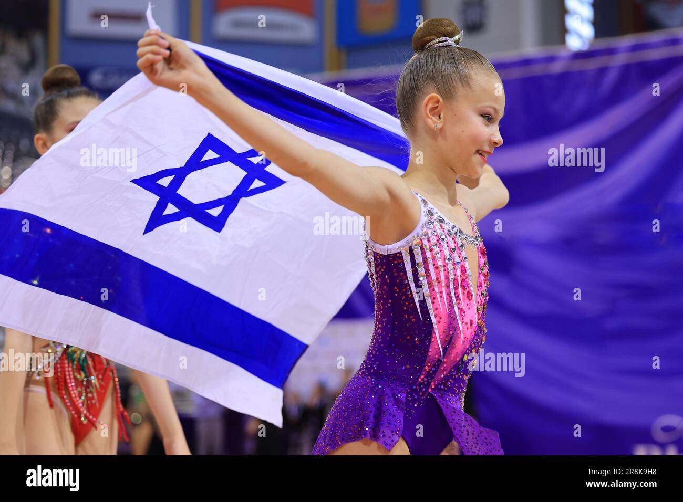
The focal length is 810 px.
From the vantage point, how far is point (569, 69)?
183 inches

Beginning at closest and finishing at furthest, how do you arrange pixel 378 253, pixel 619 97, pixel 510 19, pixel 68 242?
pixel 378 253
pixel 68 242
pixel 619 97
pixel 510 19

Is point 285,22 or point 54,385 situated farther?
point 285,22

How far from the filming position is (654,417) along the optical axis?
4.32 meters

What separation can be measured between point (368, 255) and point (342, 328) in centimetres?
347

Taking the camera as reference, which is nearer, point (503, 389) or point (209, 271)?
point (209, 271)

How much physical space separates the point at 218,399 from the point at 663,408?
2.80 meters

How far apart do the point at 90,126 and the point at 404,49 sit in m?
6.02

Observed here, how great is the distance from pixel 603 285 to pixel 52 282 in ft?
10.1

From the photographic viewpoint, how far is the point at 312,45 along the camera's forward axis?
863cm

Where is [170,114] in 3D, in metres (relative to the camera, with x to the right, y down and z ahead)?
(-0.54, -0.43, 2.56)

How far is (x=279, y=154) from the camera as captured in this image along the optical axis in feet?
5.05

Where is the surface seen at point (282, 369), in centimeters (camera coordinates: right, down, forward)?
(-19, 38, 259)

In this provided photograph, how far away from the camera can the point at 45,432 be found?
257cm

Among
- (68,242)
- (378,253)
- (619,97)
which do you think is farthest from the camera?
(619,97)

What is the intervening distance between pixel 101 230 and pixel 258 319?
559 millimetres

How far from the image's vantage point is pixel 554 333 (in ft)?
15.2

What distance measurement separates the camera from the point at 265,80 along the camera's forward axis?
2.37 m

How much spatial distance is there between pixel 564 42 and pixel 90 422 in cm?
614

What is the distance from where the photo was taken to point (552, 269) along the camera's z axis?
466 centimetres

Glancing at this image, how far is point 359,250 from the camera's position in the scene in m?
2.76

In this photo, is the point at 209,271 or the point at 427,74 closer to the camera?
the point at 427,74

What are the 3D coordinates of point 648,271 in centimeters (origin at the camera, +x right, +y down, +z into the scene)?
(165, 11, 438)
